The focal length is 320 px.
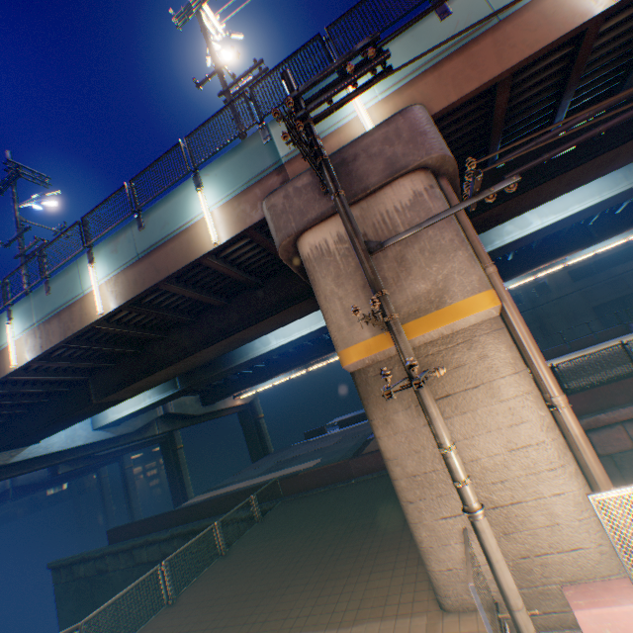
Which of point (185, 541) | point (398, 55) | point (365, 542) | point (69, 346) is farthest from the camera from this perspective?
point (185, 541)

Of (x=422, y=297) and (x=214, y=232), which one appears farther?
(x=214, y=232)

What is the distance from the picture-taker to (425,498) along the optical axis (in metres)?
5.82

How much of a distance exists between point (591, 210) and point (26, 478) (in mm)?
73606

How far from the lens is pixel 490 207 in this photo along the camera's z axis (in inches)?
382

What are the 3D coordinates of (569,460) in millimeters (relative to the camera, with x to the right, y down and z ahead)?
(4126, 2350, 5168)

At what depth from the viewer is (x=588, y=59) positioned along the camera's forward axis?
24.8 feet

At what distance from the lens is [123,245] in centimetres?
1061

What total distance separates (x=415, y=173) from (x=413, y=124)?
3.38 feet

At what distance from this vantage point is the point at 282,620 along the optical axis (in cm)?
693

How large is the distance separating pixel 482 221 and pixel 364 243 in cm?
749

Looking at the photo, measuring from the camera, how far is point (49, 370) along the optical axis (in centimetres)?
1404

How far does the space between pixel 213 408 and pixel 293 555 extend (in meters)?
27.0

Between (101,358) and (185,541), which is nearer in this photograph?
(101,358)

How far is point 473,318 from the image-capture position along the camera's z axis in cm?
580

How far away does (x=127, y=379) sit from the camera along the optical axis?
580 inches

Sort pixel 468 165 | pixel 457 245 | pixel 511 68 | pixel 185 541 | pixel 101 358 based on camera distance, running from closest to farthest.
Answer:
pixel 468 165
pixel 457 245
pixel 511 68
pixel 101 358
pixel 185 541

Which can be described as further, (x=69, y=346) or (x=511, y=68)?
(x=69, y=346)

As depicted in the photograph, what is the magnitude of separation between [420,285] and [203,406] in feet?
106

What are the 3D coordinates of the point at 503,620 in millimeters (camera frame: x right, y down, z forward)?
(3049, 4947, 5148)

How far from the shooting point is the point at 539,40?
6.53m

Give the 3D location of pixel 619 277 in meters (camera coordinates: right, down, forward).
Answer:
(36.91, -4.76, 38.53)

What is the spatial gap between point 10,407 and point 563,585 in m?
23.1
